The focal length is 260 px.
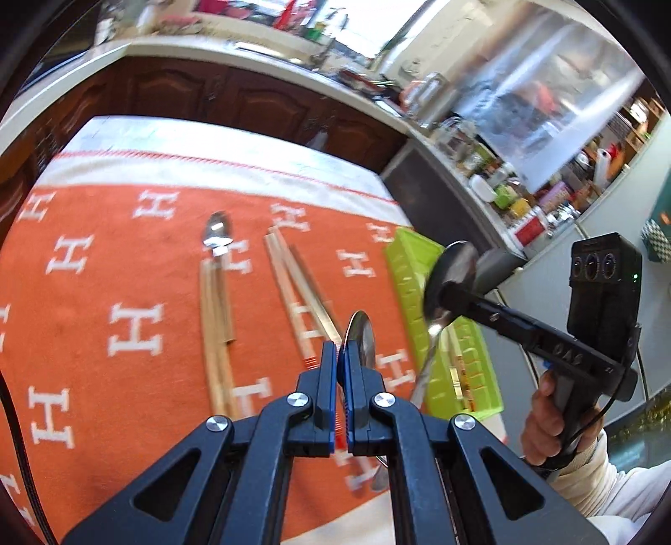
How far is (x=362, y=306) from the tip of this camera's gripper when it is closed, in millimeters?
181

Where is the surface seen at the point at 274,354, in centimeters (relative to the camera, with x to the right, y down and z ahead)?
(-5.2, 6.1, 21.7)

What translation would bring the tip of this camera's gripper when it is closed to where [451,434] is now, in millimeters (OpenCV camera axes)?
(35, 10, -69)

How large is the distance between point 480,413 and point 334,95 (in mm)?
921

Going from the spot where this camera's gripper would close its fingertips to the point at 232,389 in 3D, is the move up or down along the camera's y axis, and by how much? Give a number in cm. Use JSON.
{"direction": "down", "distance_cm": 4.8}

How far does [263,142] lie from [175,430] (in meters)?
0.469

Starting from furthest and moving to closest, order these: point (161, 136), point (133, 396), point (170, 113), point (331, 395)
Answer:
point (170, 113) > point (161, 136) > point (133, 396) > point (331, 395)

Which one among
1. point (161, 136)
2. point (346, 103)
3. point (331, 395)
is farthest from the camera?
point (346, 103)

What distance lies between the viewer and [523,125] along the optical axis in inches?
29.26

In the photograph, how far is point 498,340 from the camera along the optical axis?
644mm

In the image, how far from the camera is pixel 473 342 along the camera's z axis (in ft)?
1.114

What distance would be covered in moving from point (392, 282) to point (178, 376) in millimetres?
299

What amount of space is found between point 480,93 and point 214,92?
1.191 m

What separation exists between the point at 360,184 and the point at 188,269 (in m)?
0.411

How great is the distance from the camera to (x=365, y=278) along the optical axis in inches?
13.42

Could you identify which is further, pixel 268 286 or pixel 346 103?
pixel 346 103

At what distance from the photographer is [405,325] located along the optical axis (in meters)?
0.331

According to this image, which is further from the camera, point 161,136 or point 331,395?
point 161,136

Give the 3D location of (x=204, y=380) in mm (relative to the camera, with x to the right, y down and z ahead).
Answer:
(-100, 74, 171)

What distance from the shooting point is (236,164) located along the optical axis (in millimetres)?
337

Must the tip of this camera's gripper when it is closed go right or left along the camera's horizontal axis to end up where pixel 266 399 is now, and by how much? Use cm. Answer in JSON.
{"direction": "left", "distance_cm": 5.4}

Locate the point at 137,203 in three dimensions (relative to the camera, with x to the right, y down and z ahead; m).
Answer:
(-0.217, -0.090, 0.214)

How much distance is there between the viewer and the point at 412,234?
1.298 feet

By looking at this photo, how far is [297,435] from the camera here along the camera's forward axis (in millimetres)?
67

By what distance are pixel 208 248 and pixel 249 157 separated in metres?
0.215

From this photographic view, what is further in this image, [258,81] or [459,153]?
[459,153]

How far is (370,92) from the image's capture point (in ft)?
2.831
